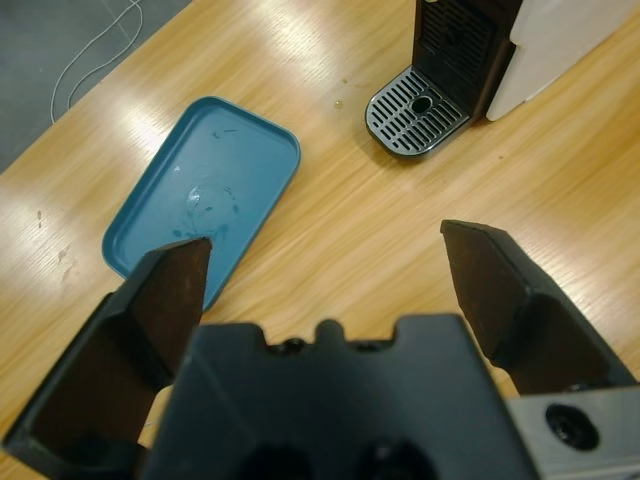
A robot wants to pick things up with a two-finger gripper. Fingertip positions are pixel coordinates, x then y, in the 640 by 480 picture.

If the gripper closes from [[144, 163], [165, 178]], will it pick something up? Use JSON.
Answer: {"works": true}

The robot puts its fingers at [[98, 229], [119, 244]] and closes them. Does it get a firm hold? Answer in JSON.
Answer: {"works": false, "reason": "off_balance"}

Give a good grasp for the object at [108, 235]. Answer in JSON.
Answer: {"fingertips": [[142, 161], [171, 175]]}

